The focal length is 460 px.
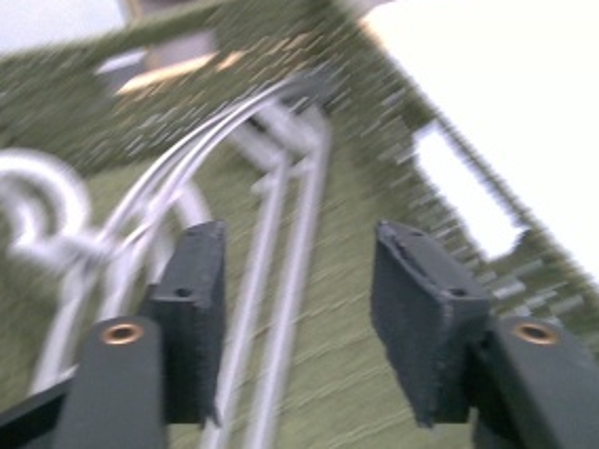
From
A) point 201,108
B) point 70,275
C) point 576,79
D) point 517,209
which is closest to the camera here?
point 517,209

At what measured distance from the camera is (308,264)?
1.006 feet

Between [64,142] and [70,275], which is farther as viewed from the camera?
[64,142]

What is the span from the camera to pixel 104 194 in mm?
349

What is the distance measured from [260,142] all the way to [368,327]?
16.0cm

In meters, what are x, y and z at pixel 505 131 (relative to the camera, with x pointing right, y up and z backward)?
(0.162, 0.074, -0.383)

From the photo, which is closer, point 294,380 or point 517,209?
point 517,209

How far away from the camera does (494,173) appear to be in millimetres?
206

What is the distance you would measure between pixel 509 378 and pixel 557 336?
0.041 ft

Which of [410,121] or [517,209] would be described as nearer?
[517,209]

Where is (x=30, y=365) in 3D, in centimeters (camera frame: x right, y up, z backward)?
(-16.1, -8.5, -25.7)

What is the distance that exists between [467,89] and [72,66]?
1.056 feet

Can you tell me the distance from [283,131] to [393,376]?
0.647 ft

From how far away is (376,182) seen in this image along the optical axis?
332 mm

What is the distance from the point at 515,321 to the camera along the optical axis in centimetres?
7.5

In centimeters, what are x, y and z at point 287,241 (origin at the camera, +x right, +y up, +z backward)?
(-0.9, -1.2, -31.8)

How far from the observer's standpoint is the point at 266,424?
24.8cm

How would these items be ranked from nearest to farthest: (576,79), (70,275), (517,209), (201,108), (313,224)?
(517,209) → (70,275) → (313,224) → (201,108) → (576,79)

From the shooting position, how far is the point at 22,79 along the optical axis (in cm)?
29.3

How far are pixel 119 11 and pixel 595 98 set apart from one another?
1249 millimetres

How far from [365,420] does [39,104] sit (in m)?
0.30

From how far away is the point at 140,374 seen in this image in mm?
59

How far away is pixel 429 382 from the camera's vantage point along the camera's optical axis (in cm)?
7.9
